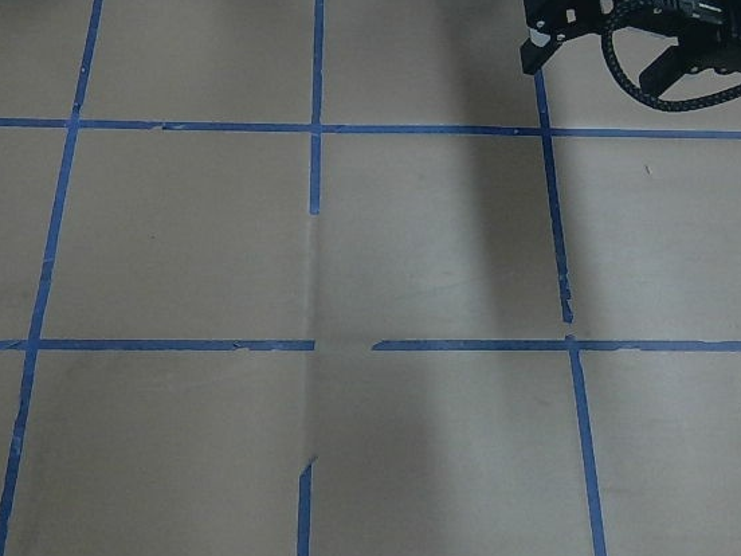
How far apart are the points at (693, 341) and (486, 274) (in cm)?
20.1
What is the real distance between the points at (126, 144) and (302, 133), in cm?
17.8
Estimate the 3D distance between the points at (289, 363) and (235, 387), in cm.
5.2
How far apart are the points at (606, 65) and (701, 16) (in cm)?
59.5
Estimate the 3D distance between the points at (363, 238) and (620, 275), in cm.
25.1
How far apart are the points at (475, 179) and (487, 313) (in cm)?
14.8
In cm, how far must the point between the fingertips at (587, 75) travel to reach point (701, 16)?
17.6
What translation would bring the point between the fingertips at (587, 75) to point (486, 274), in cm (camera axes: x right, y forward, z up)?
-3.7, 27.6, -15.1
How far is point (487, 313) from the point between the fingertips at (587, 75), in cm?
32.1
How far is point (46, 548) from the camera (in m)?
0.754
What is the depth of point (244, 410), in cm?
82.1
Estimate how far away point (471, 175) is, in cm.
95.0
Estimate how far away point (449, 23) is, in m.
1.048
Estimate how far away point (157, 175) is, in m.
0.936
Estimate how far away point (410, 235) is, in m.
0.913
